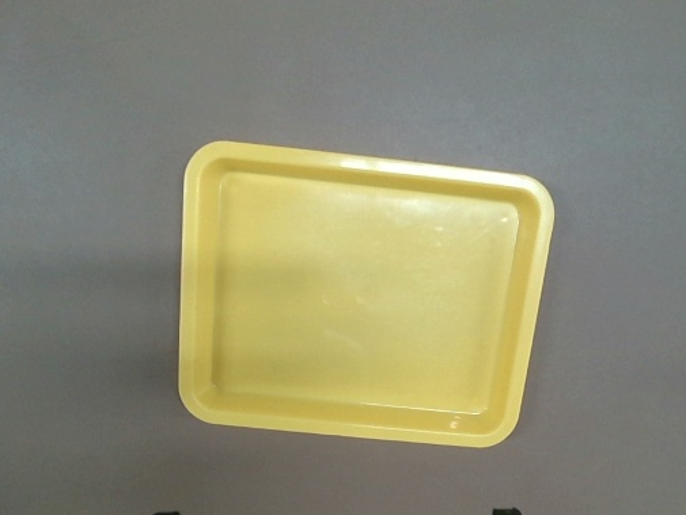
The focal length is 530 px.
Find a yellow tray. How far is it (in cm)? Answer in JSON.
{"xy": [362, 291], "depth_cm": 51.7}
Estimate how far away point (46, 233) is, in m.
0.498
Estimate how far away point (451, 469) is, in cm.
55.9
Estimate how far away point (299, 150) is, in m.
0.471
